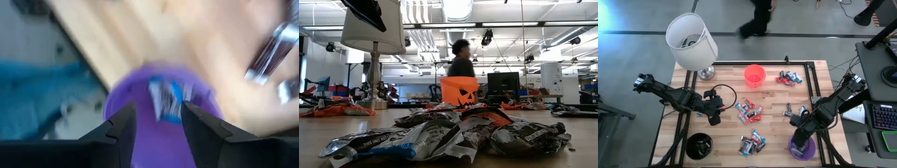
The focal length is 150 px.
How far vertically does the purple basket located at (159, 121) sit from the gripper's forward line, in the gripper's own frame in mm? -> 105 millimeters down
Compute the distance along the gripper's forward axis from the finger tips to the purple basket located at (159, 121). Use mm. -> Around 135 millimeters
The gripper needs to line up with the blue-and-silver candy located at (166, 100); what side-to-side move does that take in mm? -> 20 millimeters to the right
